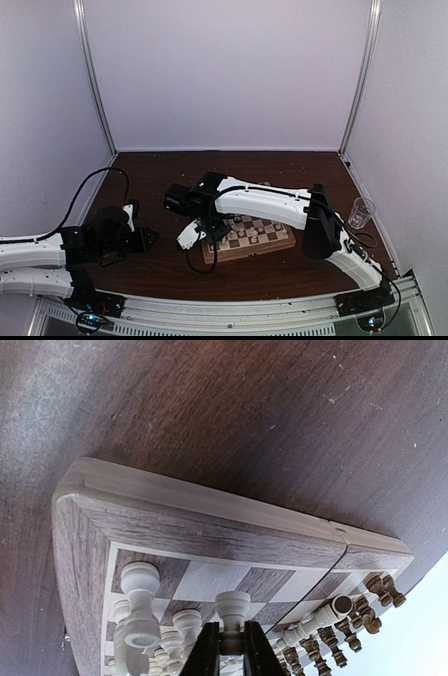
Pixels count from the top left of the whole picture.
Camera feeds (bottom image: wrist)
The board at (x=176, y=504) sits 8.4 centimeters from the camera.
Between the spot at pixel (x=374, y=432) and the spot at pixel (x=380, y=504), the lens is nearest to the spot at pixel (x=374, y=432).
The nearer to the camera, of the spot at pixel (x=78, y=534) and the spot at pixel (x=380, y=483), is the spot at pixel (x=78, y=534).
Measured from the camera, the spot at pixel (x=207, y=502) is 9.4 centimeters away.
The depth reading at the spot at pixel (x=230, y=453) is 9.9 centimeters.
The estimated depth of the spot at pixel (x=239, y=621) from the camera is 9.3 centimeters.
